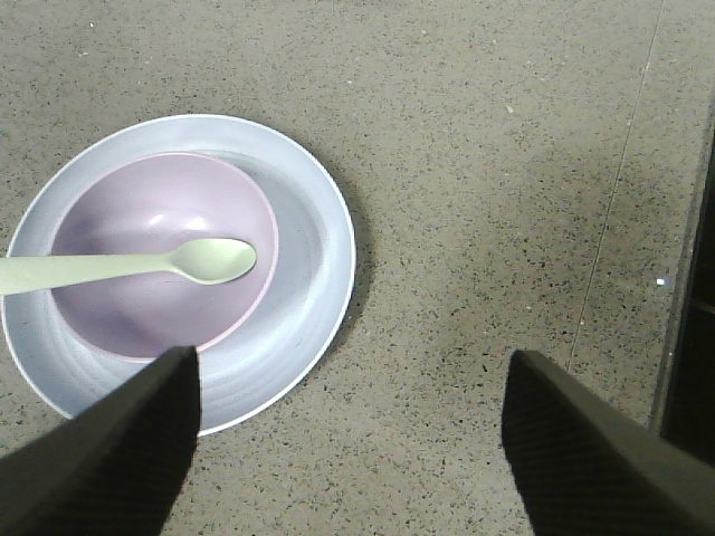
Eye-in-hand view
Nudging the spoon seen at x=209, y=261 so it sits further from the image's vertical centre line means moving it which way, left or right? Answer: left
Which way does the spoon seen at x=209, y=261 travel if it's shoved outward, away from the photo's middle, right or left? Answer: left
Moving sideways, through which edge could the bowl seen at x=164, y=200 leave the frame after the shorter trip: left or right? Answer: left
